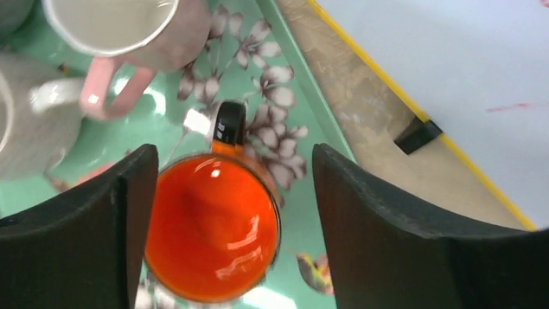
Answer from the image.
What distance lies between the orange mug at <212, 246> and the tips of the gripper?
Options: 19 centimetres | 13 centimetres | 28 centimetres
13 centimetres
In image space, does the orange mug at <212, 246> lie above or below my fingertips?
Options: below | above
below
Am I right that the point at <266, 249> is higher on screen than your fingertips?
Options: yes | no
no
